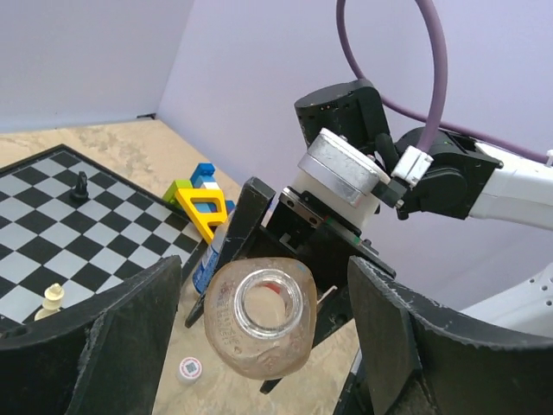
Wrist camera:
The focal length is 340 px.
Query: If a scanner read this picture from top to bottom, which of the bottle @ x=260, y=306 or the white cap @ x=188, y=372 would get scanned first?
Result: The bottle
Query: To bring the camera into contact with one of the bottle @ x=260, y=306 or the white cap @ x=188, y=372, which needs more travel?
Result: The white cap
Query: If this picture were projected onto a translucent screen, which side would the white cap @ x=188, y=372 be on for someone watching from behind it: left or right?
Result: Right
